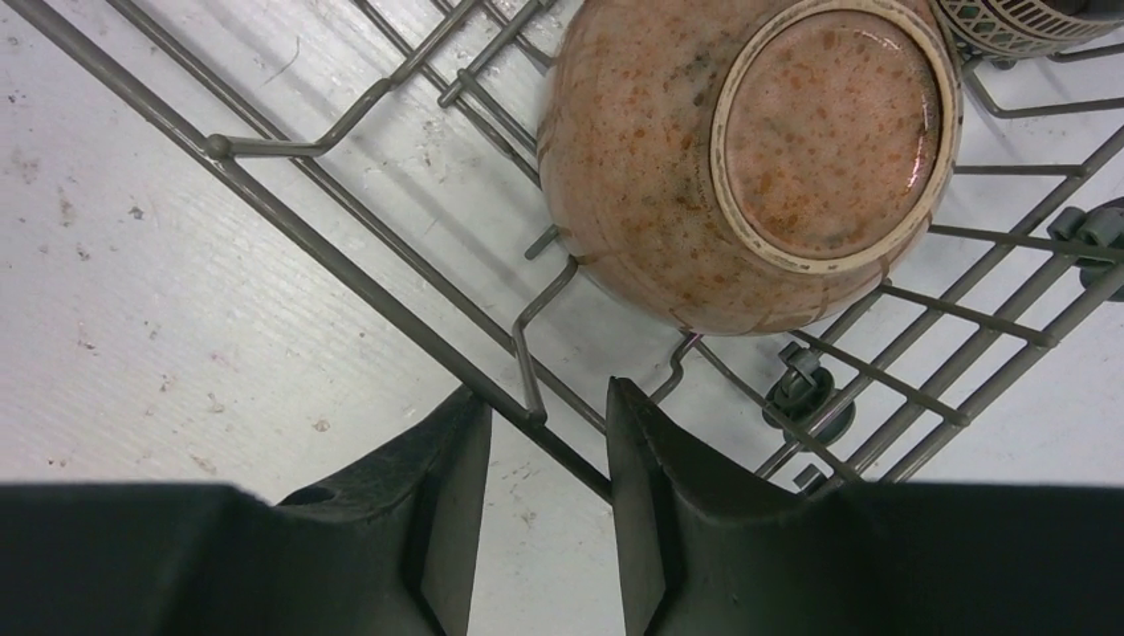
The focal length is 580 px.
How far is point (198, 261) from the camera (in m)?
0.20
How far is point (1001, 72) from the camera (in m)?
0.22
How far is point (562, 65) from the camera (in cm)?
14.5
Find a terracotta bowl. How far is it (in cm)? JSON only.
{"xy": [750, 125], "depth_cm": 11.8}
